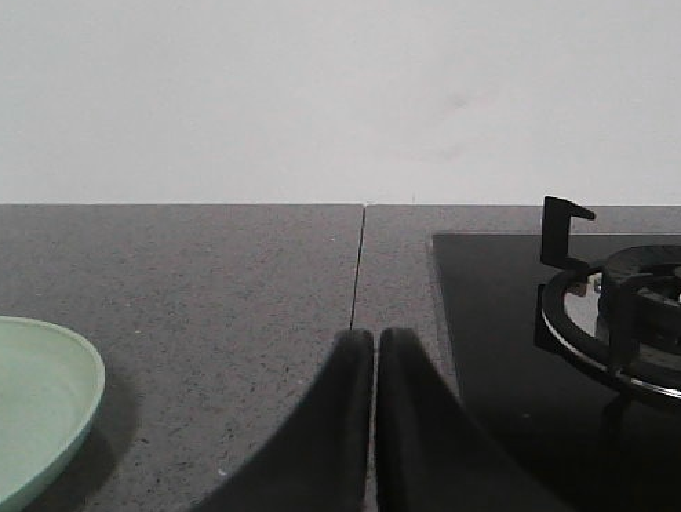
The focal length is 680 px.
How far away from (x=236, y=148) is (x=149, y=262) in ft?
0.557

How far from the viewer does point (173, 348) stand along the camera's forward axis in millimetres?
406

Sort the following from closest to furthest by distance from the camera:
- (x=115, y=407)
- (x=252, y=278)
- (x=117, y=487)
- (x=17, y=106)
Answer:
1. (x=117, y=487)
2. (x=115, y=407)
3. (x=252, y=278)
4. (x=17, y=106)

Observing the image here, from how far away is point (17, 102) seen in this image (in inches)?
25.64

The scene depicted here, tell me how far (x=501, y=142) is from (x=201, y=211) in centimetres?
28.9

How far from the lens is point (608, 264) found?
411mm

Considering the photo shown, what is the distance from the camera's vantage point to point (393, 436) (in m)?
0.093

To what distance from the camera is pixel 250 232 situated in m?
0.592

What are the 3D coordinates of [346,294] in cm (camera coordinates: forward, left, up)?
(46.7, -0.4, -2.6)

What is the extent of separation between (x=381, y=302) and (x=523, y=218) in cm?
22.7

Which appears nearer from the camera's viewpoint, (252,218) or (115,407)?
(115,407)

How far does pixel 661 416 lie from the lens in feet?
1.089

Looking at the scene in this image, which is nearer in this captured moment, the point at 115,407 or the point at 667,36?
the point at 115,407

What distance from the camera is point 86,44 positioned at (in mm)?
626

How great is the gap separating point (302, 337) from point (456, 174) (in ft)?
0.983

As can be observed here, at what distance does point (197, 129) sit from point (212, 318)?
26.9cm

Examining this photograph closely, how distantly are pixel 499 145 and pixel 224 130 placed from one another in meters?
0.262

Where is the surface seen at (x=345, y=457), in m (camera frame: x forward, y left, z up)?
(0.080, -0.001, -0.023)

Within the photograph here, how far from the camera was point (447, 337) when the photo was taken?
0.404 m

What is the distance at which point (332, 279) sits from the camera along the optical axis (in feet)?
1.615

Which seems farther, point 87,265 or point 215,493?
point 87,265

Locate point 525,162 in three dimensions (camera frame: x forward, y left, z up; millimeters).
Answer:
(642, -177, 90)

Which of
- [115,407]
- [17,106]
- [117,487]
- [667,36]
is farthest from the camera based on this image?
[17,106]
